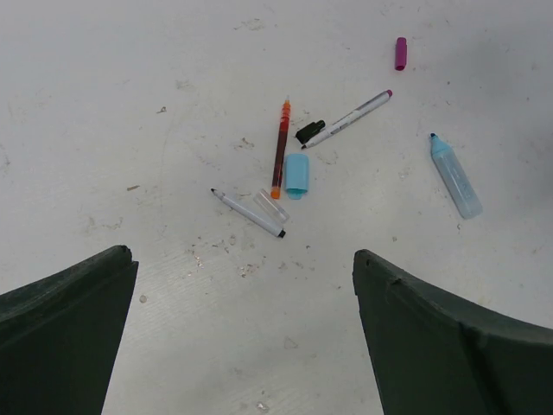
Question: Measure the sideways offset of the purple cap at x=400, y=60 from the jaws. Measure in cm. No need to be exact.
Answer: right 18

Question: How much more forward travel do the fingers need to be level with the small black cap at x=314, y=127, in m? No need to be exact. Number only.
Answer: 0.25

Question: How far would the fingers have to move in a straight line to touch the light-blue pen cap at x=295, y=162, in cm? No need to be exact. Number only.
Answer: 25

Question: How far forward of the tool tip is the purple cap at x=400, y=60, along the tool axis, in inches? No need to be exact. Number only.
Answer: 14

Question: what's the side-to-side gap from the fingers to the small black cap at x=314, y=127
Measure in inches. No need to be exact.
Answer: right 3

